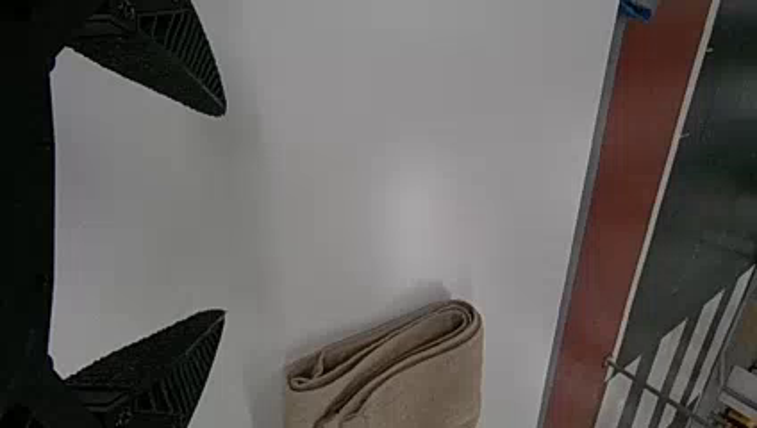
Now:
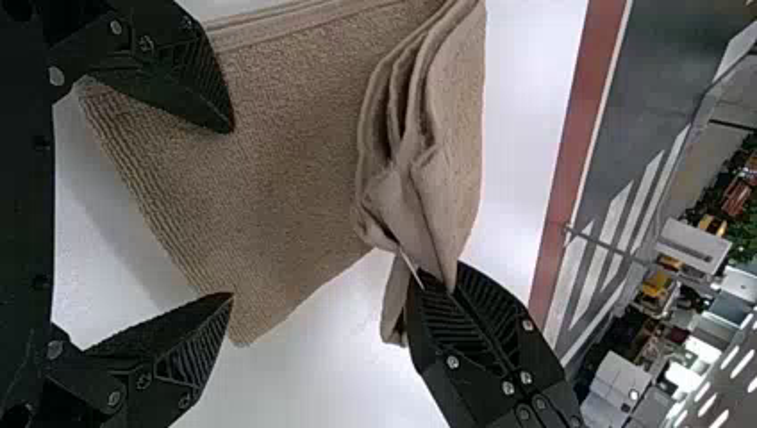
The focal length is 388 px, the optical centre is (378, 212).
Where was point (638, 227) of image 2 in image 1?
[696, 372]
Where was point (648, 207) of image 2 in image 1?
[710, 350]
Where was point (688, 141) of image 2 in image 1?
[751, 286]
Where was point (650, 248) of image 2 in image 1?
[714, 400]
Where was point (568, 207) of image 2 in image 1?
[610, 339]
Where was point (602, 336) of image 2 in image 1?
out of view
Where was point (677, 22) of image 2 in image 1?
[728, 168]
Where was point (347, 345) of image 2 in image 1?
out of view
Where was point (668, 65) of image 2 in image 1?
[721, 206]
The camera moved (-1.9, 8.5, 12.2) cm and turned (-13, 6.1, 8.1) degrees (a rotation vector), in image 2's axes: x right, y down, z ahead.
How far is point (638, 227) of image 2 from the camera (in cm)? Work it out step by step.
Match in image 1: (696, 372)
Lens distortion: small
Corrected for the turn = (696, 372) rotated by (13, -6.1, -8.1) degrees = (630, 232)
Shift in x = 630 − 638 = -8 px, too small to triangulate
Depth by eye ≈ 526.8 cm
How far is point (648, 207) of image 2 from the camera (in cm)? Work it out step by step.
Match in image 1: (710, 350)
Lens distortion: small
Corrected for the turn = (710, 350) rotated by (13, -6.1, -8.1) degrees = (642, 211)
Shift in x = 642 − 648 = -6 px, too small to triangulate
Depth by eye ≈ 523.1 cm
